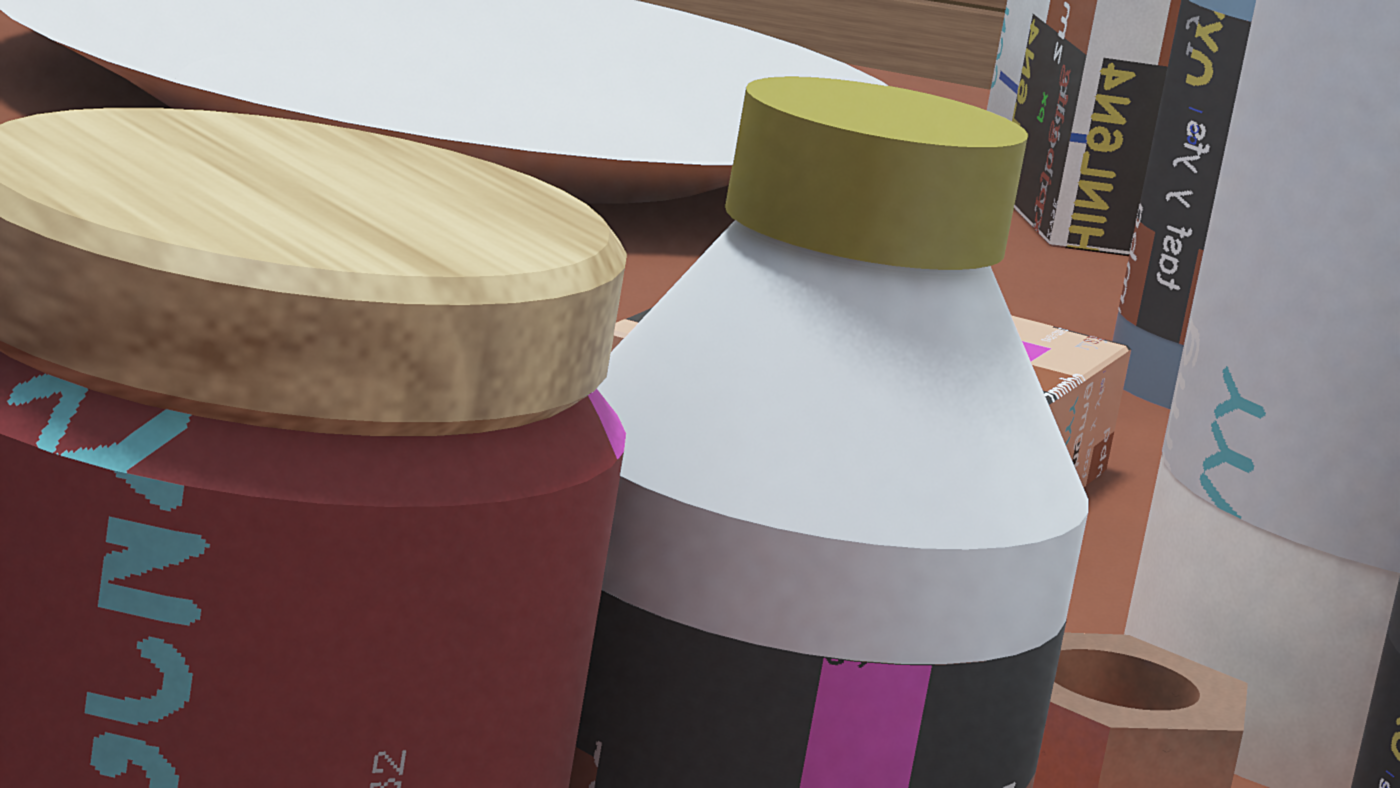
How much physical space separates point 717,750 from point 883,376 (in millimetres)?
42

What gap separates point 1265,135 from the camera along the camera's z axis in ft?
1.780

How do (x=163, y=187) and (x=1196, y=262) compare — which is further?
(x=1196, y=262)

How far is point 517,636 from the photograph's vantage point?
0.321m

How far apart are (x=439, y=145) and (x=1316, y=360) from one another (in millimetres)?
323

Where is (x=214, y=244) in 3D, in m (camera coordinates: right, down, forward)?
(-0.043, -0.013, 0.305)

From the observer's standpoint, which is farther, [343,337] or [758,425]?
[758,425]

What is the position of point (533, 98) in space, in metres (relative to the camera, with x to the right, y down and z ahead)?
(-0.047, -0.083, 0.969)

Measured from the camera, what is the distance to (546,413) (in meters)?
0.321

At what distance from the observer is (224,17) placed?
3.216 feet

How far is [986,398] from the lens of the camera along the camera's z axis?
1.165ft

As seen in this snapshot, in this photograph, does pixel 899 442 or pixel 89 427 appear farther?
pixel 899 442

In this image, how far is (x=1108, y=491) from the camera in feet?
2.284

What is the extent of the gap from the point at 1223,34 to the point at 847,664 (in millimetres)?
426

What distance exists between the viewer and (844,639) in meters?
0.347

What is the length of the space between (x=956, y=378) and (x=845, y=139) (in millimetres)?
27

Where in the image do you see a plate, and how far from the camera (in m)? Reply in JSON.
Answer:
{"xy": [460, 77], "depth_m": 0.981}

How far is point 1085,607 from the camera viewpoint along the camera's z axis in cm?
62.1
